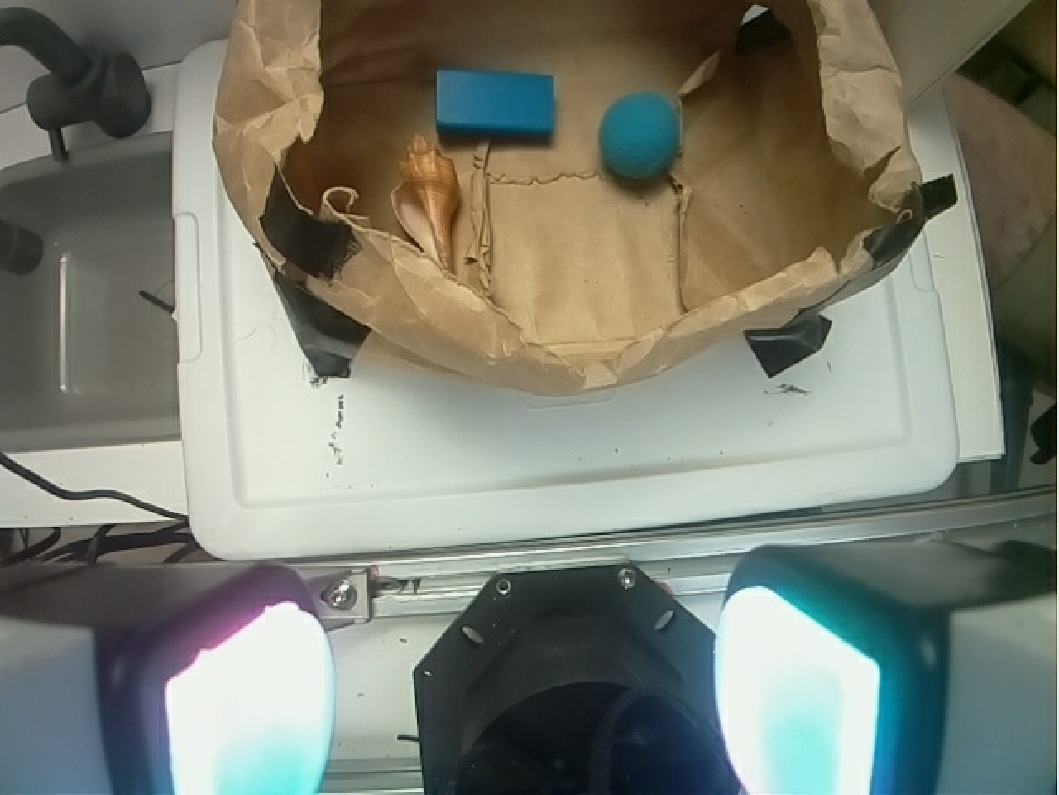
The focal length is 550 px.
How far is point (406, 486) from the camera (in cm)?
28.1
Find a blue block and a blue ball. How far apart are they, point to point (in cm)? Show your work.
Blue block: pixel (480, 103), depth ≈ 27.8 cm
Blue ball: pixel (641, 125), depth ≈ 25.9 cm
Difference across the image ≈ 8.1 cm
Depth difference = 27.8 - 25.9 = 1.9 cm
Total distance = √(difference across the image² + depth difference²) = √(8.1² + 1.9²) = 8.3 cm
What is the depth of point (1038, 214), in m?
0.382
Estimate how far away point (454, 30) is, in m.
0.286
